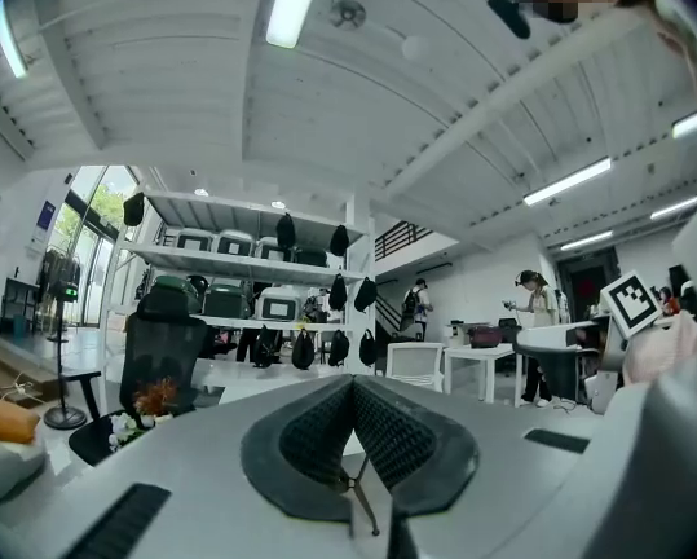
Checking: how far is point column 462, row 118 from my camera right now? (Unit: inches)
Point column 462, row 118 sits about 55.9in away.

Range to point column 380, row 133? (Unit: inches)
It's roughly 70.0in from the lens.

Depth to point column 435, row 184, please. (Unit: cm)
That's 245.7cm.

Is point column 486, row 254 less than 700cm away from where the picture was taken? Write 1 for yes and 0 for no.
1

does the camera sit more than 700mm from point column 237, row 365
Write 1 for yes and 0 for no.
1

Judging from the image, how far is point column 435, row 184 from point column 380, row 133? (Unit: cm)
They're about 111.9cm apart.

